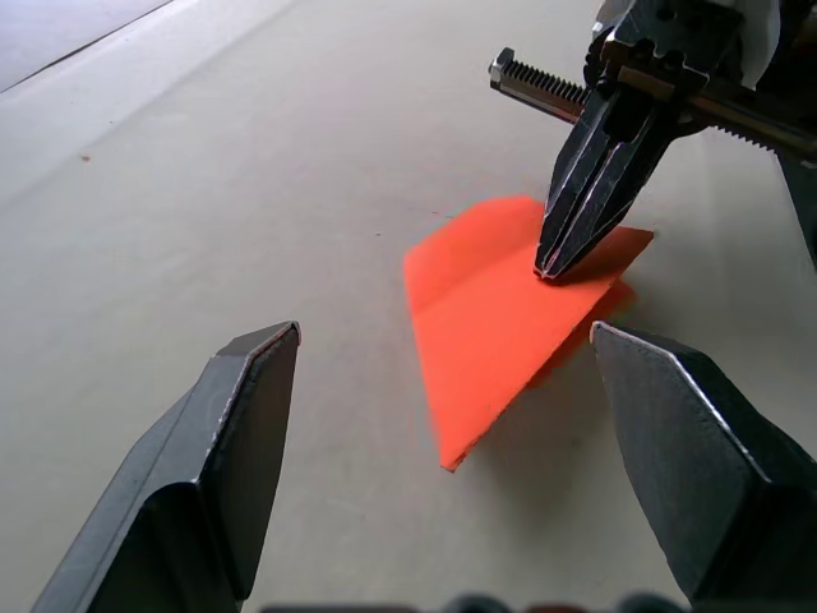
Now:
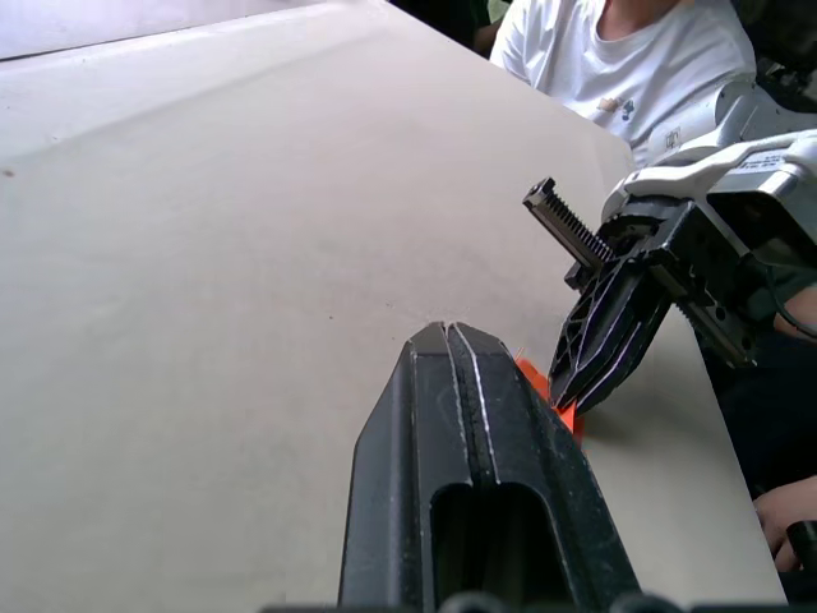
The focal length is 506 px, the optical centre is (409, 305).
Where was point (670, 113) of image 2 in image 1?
out of view
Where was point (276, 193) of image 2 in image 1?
[312, 126]
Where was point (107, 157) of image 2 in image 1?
[159, 126]
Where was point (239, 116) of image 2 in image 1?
[270, 58]
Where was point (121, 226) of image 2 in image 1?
[179, 185]
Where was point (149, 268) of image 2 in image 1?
[206, 218]
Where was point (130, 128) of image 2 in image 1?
[175, 94]
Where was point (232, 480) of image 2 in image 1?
hidden
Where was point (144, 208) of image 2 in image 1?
[196, 166]
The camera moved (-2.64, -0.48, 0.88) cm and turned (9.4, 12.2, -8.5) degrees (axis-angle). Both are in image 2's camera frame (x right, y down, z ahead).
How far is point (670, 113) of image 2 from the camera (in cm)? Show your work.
Match in image 1: out of view, so can't triangulate
Depth by eye ≈ 72.8 cm
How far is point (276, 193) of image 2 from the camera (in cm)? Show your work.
Match in image 1: (312, 126)
Lens distortion: small
Corrected for the turn = (312, 126) rotated by (-9.4, -12.2, 8.5) degrees = (224, 187)
Parallax in x = 224 - 276 = -52 px
Pixels from centre = 224 - 409 = -185 px
Depth = (focal length · move right - pixels from centre · move ahead) / parallax = (506 · (-2.64) - (-185) · 0.88) / (-52) = (-1335.84 - (-162.8)) / (-52) = -1173.04 / (-52) = 22.6 cm
